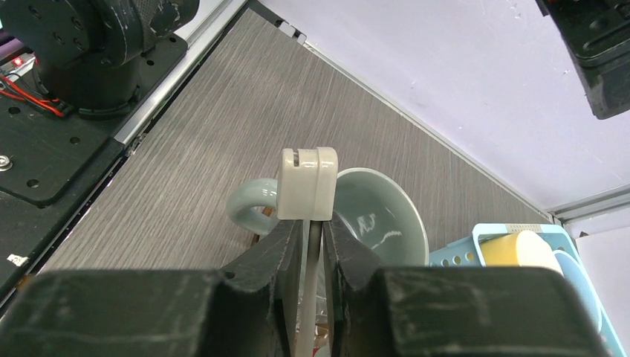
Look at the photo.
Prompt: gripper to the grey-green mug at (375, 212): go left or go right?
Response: right

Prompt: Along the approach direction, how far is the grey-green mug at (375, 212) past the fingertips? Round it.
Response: 6 centimeters

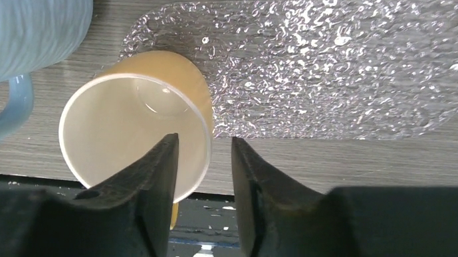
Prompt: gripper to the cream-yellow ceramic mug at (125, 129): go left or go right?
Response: left

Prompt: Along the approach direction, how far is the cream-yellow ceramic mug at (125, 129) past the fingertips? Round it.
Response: 4 centimeters

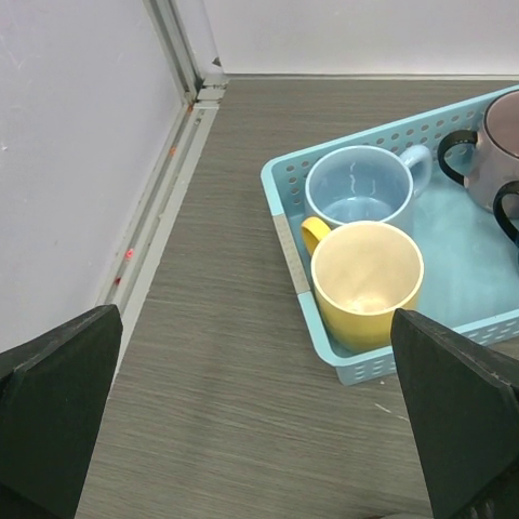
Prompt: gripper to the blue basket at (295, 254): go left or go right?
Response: right

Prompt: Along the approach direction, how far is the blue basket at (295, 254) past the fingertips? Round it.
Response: 16 centimeters

